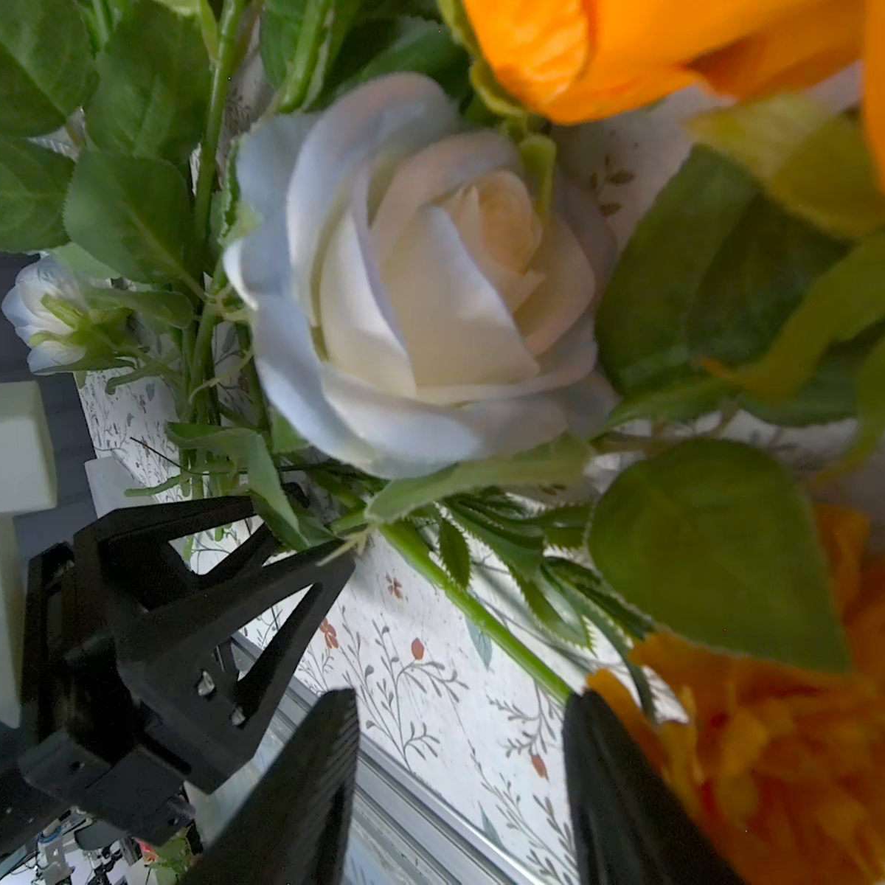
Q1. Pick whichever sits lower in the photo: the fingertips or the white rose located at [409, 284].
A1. the fingertips

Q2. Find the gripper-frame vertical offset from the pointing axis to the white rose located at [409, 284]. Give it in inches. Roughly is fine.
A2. up by 3 inches

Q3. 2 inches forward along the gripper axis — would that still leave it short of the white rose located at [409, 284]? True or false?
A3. false

